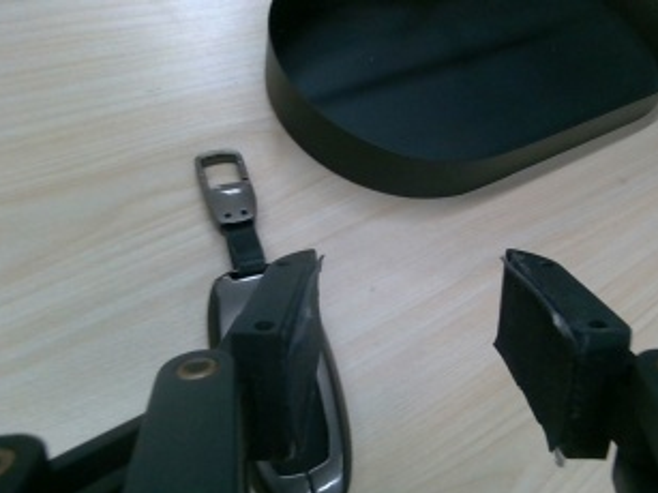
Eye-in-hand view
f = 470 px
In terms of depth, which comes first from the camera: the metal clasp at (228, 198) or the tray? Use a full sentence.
Comparing the metal clasp at (228, 198) and the tray, the smaller distance from the camera belongs to the metal clasp.
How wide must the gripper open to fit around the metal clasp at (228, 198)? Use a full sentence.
The metal clasp at (228, 198) measures 0.019 metres across.
